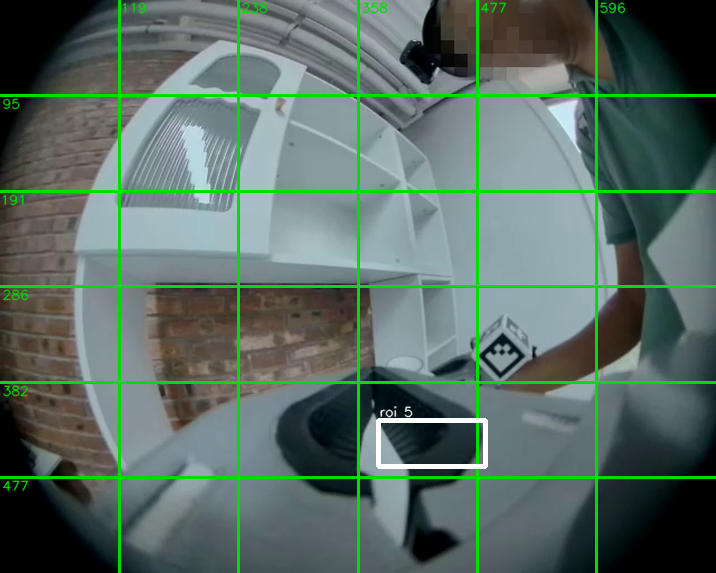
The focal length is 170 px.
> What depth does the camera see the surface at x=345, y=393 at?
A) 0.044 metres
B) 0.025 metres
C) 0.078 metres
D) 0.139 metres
C
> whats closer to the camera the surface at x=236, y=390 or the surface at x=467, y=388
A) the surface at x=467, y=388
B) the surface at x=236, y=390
A
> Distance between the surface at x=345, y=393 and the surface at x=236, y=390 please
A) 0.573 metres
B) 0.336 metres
A
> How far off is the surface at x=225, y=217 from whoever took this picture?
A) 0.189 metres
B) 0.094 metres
A
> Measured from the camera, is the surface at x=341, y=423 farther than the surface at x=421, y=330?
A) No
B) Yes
A
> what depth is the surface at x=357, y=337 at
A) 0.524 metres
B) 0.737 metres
B
